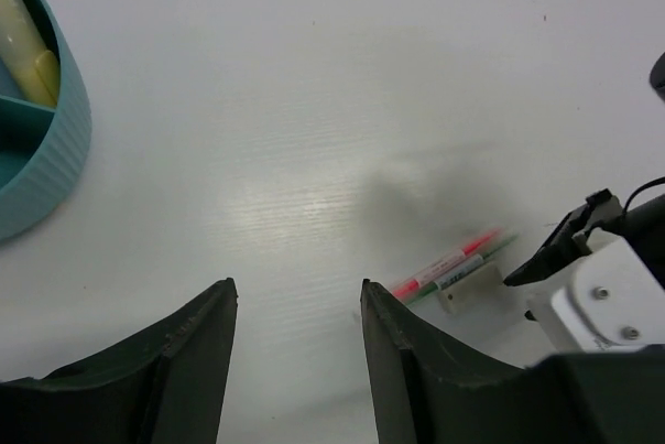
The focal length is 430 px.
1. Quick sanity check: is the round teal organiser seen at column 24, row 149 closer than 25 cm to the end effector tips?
yes
